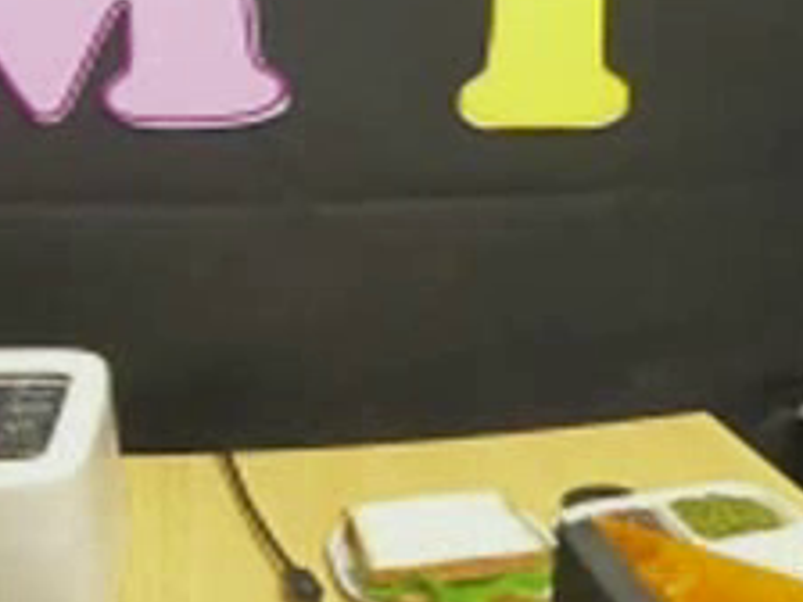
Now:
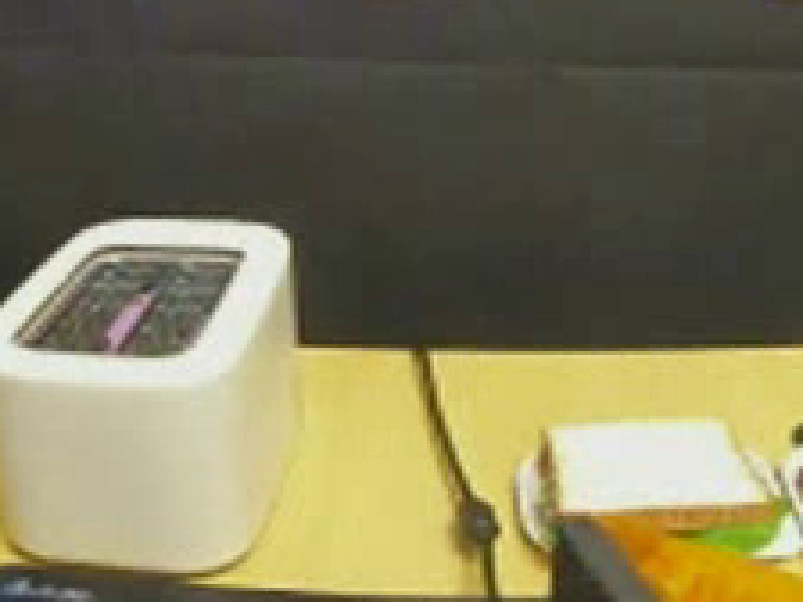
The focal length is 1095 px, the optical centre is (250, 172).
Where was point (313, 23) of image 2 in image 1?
[101, 173]
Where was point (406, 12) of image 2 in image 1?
[184, 161]
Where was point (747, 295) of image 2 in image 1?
[505, 390]
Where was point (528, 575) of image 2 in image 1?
out of view
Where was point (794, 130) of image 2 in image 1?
[534, 243]
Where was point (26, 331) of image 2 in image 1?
out of view
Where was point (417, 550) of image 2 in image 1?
out of view
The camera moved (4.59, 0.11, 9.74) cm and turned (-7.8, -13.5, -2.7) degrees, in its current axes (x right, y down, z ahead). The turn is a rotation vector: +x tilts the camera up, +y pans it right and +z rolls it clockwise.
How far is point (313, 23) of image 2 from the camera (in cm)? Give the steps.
Same point in image 1: (101, 173)
Lens distortion: too large to triangulate
Depth by eye ≈ 82.3 cm
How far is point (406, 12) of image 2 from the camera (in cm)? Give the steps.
Same point in image 1: (184, 161)
Lens distortion: too large to triangulate
Depth by eye ≈ 80.9 cm
